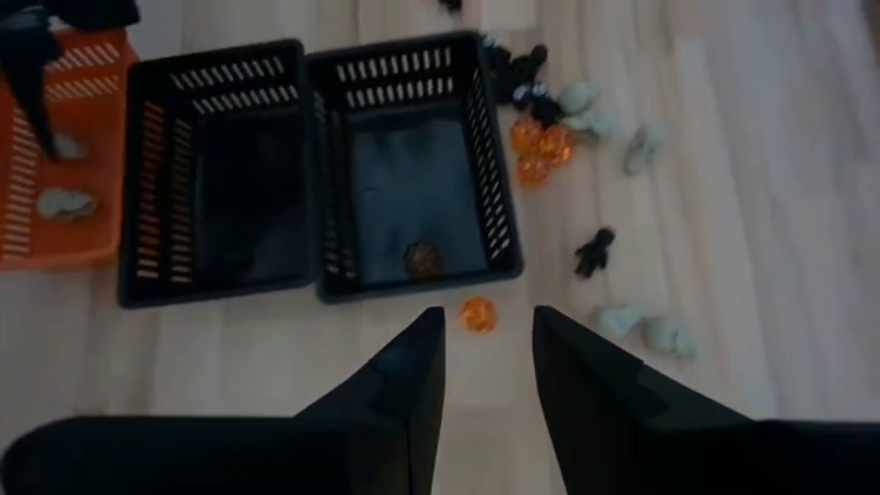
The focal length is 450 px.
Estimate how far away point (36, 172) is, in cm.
31.5
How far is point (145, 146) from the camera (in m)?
0.273
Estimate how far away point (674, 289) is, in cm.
28.8
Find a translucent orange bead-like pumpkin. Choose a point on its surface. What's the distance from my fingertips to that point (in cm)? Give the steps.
Where the fingertips would meet: pixel (486, 327), depth ≈ 10.9 cm
Translucent orange bead-like pumpkin: pixel (477, 308), depth ≈ 27.9 cm
Ahead = object depth − fingertip depth = 27.9 − 10.9 = 17.0 cm
Right of the fingertips ≈ 1.1 cm
Down from the fingertips ≈ 1.8 cm
Straight-line distance = √(ahead² + right² + down²) = √(17.0² + 1.1² + 1.8²) = 17.1 cm
